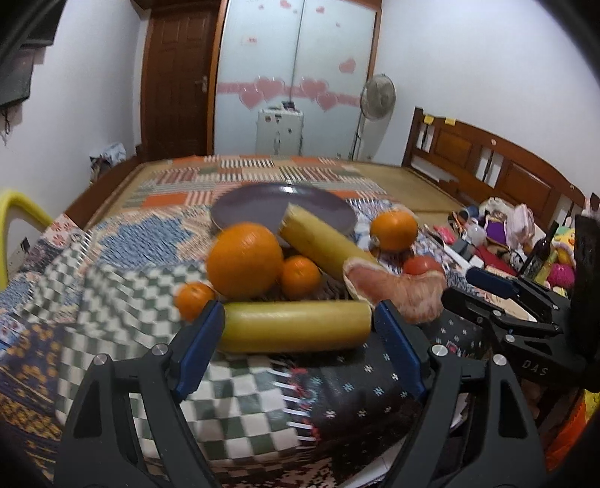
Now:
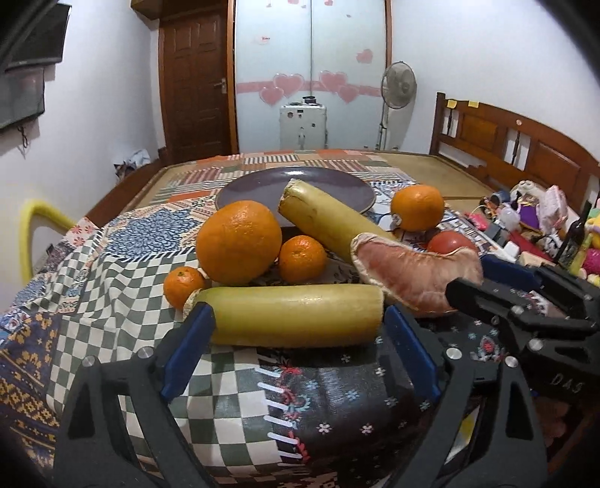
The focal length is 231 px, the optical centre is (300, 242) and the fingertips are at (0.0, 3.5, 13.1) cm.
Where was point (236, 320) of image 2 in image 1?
[251, 332]
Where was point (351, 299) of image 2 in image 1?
[346, 313]
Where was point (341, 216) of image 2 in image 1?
[334, 242]
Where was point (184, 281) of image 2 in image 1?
[198, 297]
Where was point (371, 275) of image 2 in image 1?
[359, 293]
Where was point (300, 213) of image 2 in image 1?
[300, 237]
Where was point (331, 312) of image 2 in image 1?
[330, 324]
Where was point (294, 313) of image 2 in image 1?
[300, 325]
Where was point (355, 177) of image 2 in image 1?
[336, 195]
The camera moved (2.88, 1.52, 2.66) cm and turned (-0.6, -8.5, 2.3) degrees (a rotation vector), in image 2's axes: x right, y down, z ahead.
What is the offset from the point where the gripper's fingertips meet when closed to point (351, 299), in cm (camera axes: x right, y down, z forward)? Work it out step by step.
Match in image 1: (346, 313)
Lens distortion: small
Without the rotation = (346, 313) rotated by (0.6, 8.5, -2.3) degrees = (386, 311)
Parallax in x = 386 − 351 = 35 px
Pixels from centre = 386 − 300 = 86 px
Depth = (focal length × move right − pixels from centre × move ahead) ÷ parallax = (231 × 2.88 − 86 × 2.66) ÷ 35 = (665.28 − 228.76) ÷ 35 = 436.52 ÷ 35 = 12.5 cm
Right of the camera ≈ 2.9 cm
Down from the camera ≈ 3.2 cm
Offset = (right, down, depth) − fingertips = (2.9, 3.2, 12.5) − (0.0, 3.5, 13.1) = (2.9, -0.3, -0.6) cm
If I closed now, would that point be between the fingertips? maybe
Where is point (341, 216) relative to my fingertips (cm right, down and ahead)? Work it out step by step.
Match in image 1: (334, 242)
Lens distortion: small
Without the rotation = (334, 242) rotated by (0.6, 8.5, -2.3) degrees = (370, 237)
Parallax in x = 370 − 341 = 29 px
Pixels from centre = 370 − 300 = 70 px
Depth = (focal length × move right − pixels from centre × move ahead) ÷ parallax = (231 × 2.88 − 70 × 2.66) ÷ 29 = (665.28 − 186.2) ÷ 29 = 479.08 ÷ 29 = 16.5 cm
Right of the camera = (x − centre x) × depth ÷ focal length = (341 − 300) × 16.5 ÷ 231 = 2.9 cm
Down from the camera = (y − centre y) × depth ÷ focal length = (216 − 242) × 16.5 ÷ 231 = -1.9 cm
Offset = (right, down, depth) − fingertips = (2.9, -1.9, 16.5) − (0.0, 3.5, 13.1) = (2.9, -5.4, 3.4) cm
If I closed now, would that point be between the fingertips? no
